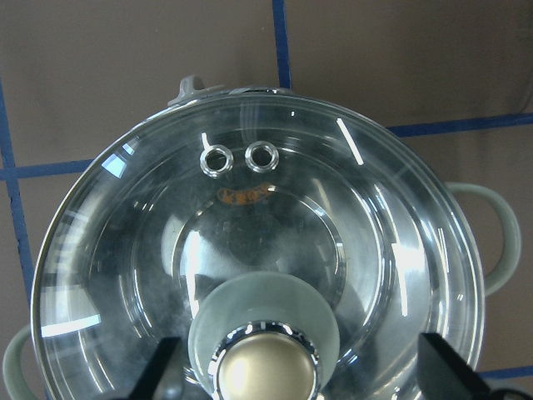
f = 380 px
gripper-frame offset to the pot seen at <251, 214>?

2.3 cm left, 4.1 cm up and 9.1 cm forward.

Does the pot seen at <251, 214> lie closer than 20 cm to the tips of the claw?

Yep.

